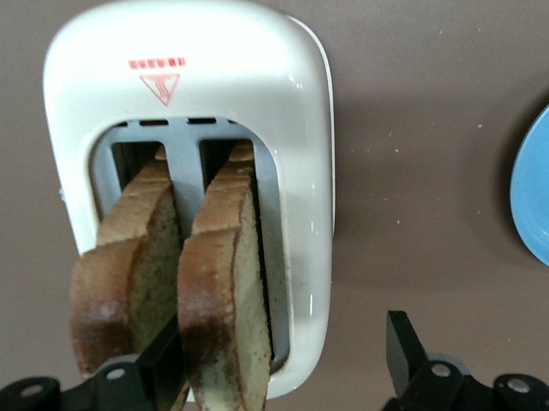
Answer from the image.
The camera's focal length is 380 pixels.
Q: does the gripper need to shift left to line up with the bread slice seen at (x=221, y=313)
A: yes
